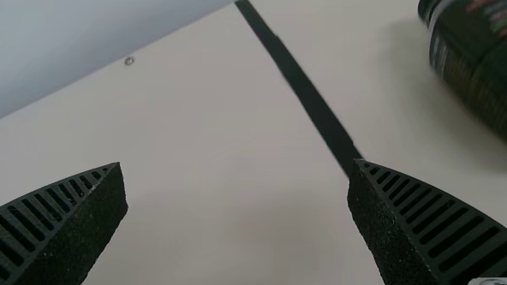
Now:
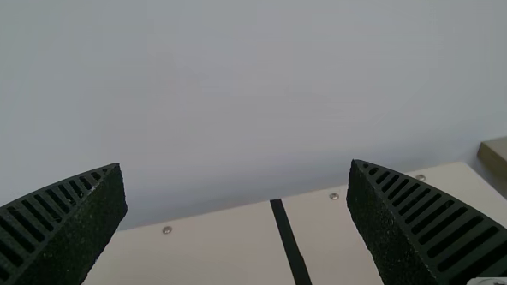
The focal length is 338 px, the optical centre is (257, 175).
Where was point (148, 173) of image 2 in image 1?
[87, 4]
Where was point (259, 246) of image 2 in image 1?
[227, 42]
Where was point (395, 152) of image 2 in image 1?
out of view
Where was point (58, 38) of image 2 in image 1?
out of view
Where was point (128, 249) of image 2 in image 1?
[91, 90]
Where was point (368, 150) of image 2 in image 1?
out of view
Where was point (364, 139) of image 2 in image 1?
out of view
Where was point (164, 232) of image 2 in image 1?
[125, 64]
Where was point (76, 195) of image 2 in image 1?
on the gripper
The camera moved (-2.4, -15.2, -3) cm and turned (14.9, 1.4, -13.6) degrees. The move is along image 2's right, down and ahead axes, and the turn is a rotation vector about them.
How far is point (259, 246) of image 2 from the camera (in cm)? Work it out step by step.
Match in image 1: (227, 42)
Lens distortion: small
Corrected for the turn = (227, 42) rotated by (-14.9, -1.4, 13.6) degrees = (241, 131)
Shift in y = 131 - 246 = -115 px
Pixels from centre = 131 - 175 = -44 px
Depth = (focal length · move down - pixels from centre · move ahead) / shift = (338 · (-15.2) - (-44) · (-3)) / (-115) = (-5137.6 - 132) / (-115) = -5269.6 / (-115) = 45.8 cm
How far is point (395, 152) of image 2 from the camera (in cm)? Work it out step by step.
Match in image 1: out of view, so can't triangulate
Depth ≈ 57.5 cm
